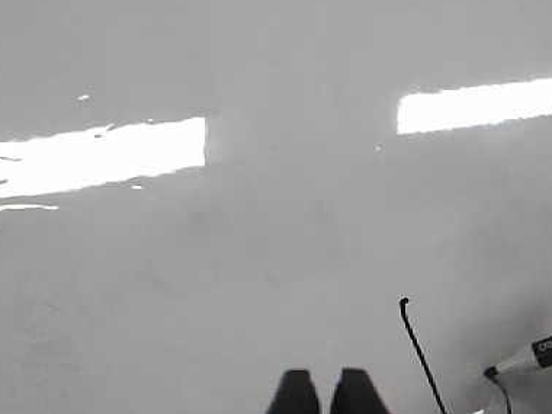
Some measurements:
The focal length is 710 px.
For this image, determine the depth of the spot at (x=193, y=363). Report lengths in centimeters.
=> 30.5 centimeters
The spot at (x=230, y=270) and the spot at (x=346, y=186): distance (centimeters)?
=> 8.9 centimeters
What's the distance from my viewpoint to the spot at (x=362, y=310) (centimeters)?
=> 35.4 centimeters
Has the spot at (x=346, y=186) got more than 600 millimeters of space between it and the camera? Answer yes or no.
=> no
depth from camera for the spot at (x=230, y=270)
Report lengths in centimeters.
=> 33.1 centimeters
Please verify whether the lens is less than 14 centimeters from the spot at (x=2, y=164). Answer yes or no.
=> no
